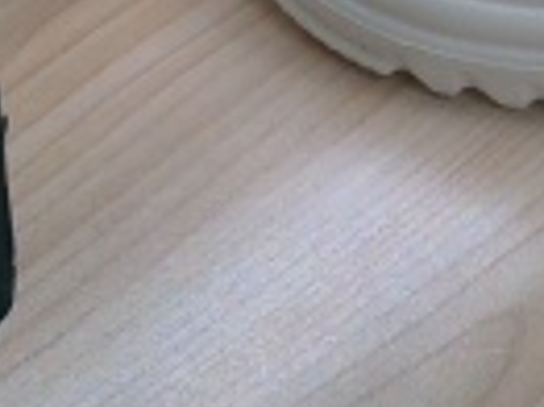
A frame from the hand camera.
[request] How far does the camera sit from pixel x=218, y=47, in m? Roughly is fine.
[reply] 0.22 metres, roughly.
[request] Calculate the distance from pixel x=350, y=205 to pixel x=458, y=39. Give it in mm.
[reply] ~43 millimetres
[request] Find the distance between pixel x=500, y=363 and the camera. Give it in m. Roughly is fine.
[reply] 0.17 metres, roughly.
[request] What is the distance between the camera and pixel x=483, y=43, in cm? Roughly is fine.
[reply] 19 centimetres or so.
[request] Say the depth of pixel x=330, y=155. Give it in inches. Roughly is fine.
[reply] Pixel x=330, y=155 sits about 8 inches away.
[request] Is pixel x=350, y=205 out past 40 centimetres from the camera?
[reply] no
